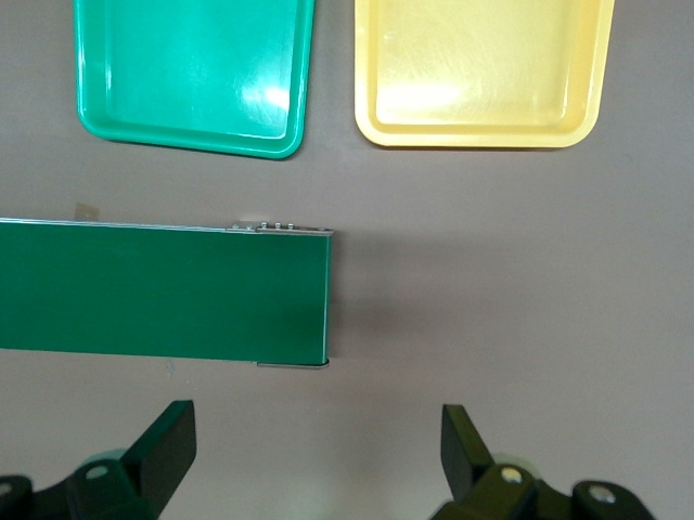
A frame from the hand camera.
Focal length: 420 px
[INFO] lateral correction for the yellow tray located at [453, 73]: Right
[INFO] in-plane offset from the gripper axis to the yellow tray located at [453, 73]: Right: 0.131 m / up: 0.235 m
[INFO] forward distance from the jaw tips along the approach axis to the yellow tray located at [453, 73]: 0.333 m
